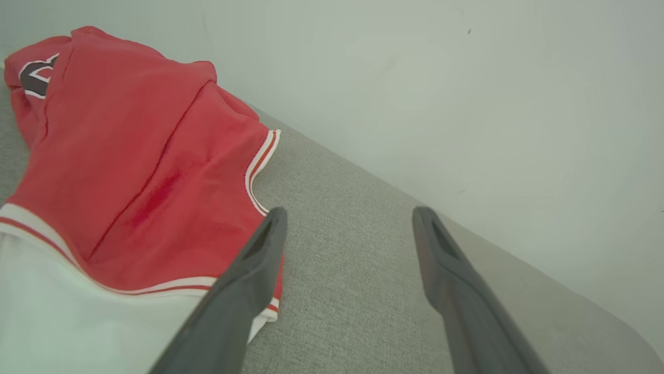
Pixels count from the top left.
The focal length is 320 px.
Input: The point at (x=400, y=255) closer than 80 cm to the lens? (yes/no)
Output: yes
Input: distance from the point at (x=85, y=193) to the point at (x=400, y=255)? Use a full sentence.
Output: The actual distance between the point at (x=85, y=193) and the point at (x=400, y=255) is close to 0.272 m.
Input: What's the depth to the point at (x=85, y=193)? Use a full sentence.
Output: From the viewpoint of this photo, the point at (x=85, y=193) is 0.188 m away.
